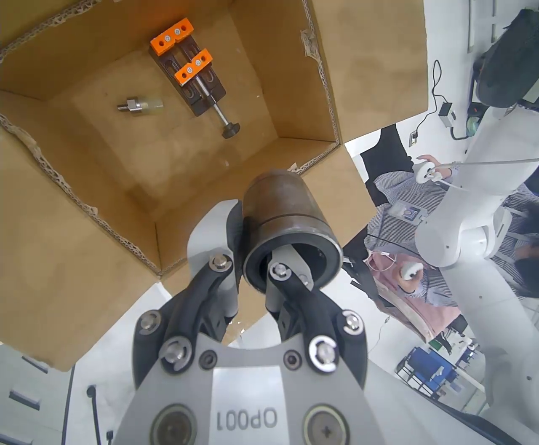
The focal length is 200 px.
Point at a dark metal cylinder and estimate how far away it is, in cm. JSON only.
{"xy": [281, 212], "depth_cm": 10.9}
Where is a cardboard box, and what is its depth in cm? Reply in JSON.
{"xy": [105, 194], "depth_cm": 23.3}
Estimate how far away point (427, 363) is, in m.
3.861
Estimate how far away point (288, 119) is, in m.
0.345
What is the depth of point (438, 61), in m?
1.534
